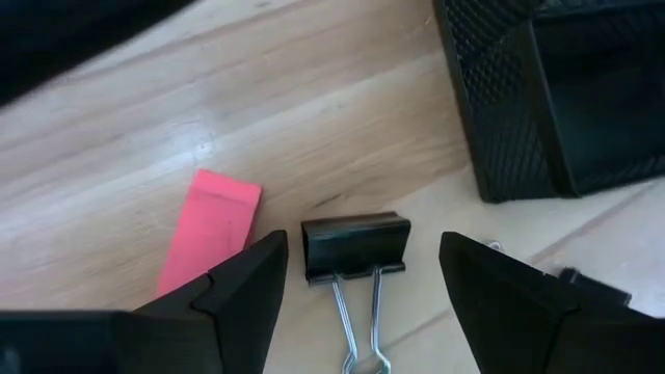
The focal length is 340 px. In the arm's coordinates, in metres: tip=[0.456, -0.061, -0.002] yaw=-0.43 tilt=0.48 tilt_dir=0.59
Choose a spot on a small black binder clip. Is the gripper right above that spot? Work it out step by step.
Small black binder clip: pixel (354, 241)
Spot straight below the gripper: (366, 248)
Gap right in the image ≈ -0.006 m
Gap up in the image ≈ 0.003 m
Image right, in the arm's axes = (cos(yaw), sin(yaw)) = (cos(-0.43), sin(-0.43)) = (0.909, -0.417)
Image up, in the arm's axes = (-sin(yaw), cos(yaw)) = (0.417, 0.909)
Move = gap right × image right + gap up × image up = -0.006 × (0.909, -0.417) + 0.003 × (0.417, 0.909) = (-0.004, 0.005) m
New position = tip + move = (0.456, -0.061) + (-0.004, 0.005) = (0.452, -0.056) m
Length of the move = √((-0.004)² + 0.005²) = 0.006 m
Lined up (within 0.02 m)? 0.006 < 0.02, so yes
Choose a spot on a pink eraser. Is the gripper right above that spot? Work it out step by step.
Pink eraser: pixel (213, 229)
Spot straight below the gripper: (366, 248)
Gap right in the image ≈ -0.047 m
Gap up in the image ≈ 0.007 m
Image right, in the arm's axes = (cos(yaw), sin(yaw)) = (cos(-0.43), sin(-0.43)) = (0.909, -0.417)
Image up, in the arm's axes = (-sin(yaw), cos(yaw)) = (0.417, 0.909)
Move = gap right × image right + gap up × image up = -0.047 × (0.909, -0.417) + 0.007 × (0.417, 0.909) = (-0.040, 0.026) m
New position = tip + move = (0.456, -0.061) + (-0.040, 0.026) = (0.416, -0.035) m
Length of the move = √((-0.040)² + 0.026²) = 0.048 m
Lined up (within 0.02 m)? 0.048 ≥ 0.02, so no
